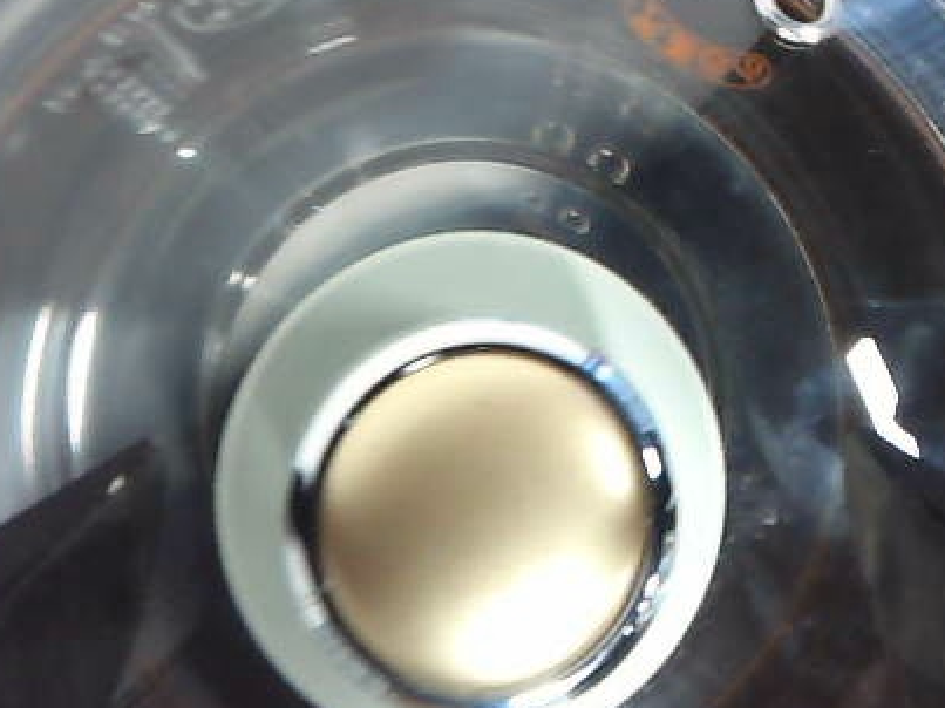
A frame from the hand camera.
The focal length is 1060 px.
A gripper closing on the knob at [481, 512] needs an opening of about 0.040 m.
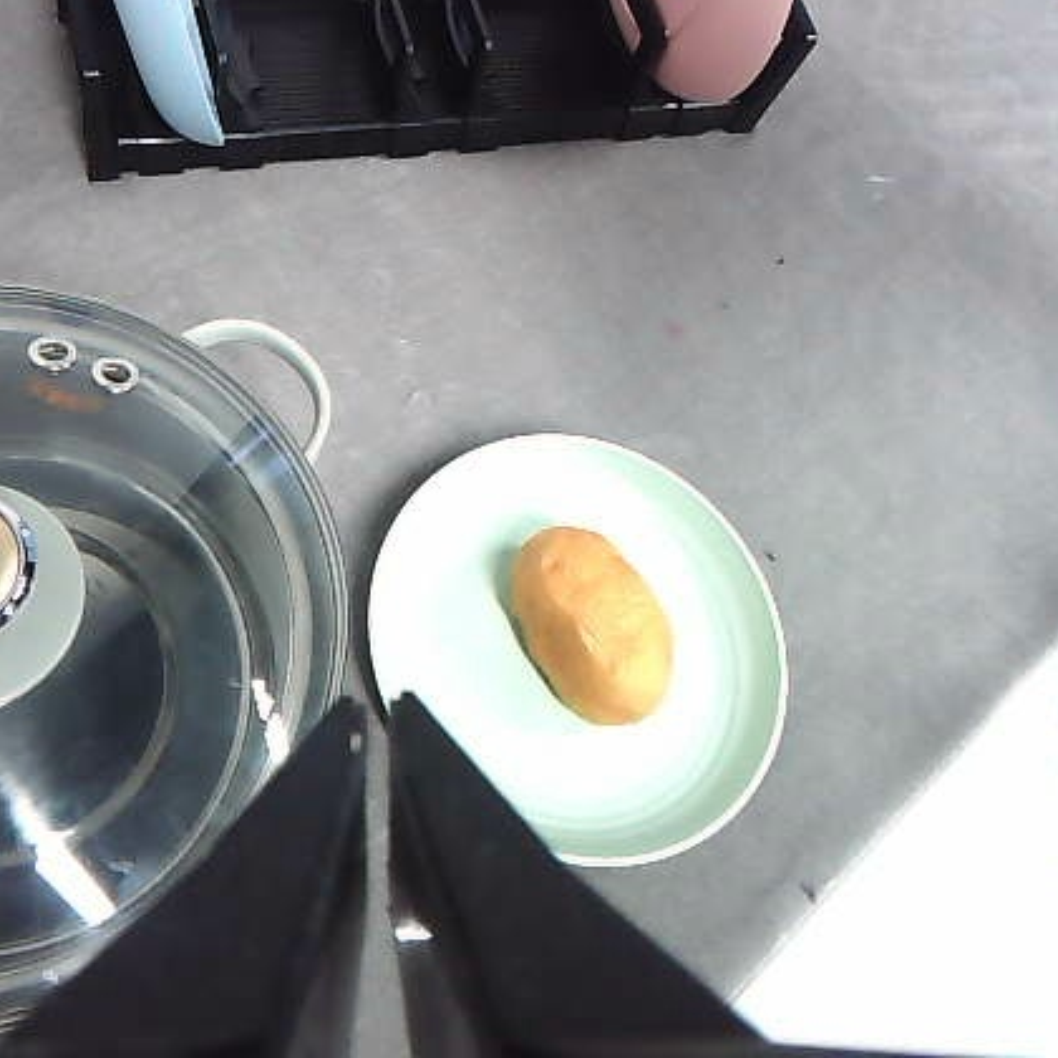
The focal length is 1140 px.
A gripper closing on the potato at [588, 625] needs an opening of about 0.066 m.
